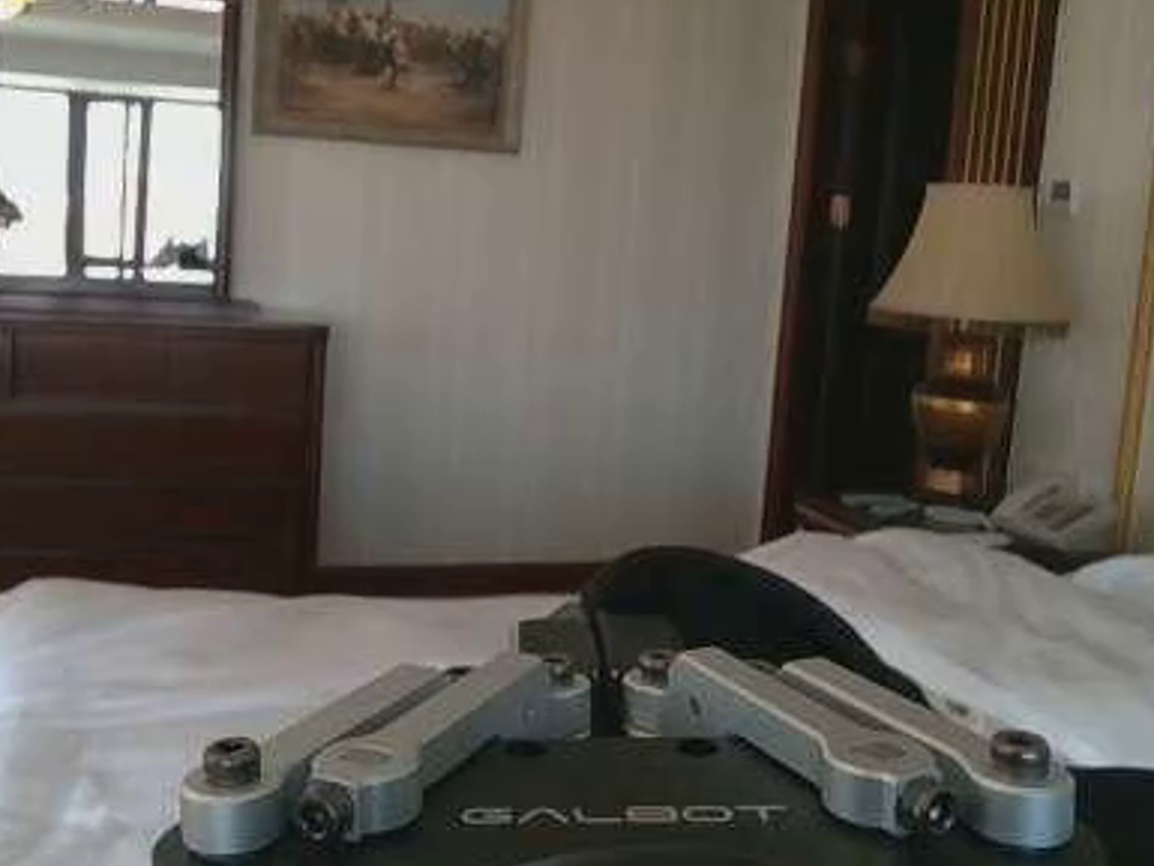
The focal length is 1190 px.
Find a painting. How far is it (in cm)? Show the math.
Position in the image: (388, 34)
Endpoints: (258, 26), (524, 47)
Size in the image = sqrt((524 - 258)^2 + (47 - 26)^2) = 267 px
Real size: about 80.2 cm
Depth = focal length * real size / size in the image = 1190 * 80.2 / 267 = 357.4 cm
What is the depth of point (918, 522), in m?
2.549
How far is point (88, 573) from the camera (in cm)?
301.1
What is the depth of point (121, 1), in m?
3.271
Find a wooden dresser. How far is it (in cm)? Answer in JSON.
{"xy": [16, 438], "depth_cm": 292.3}
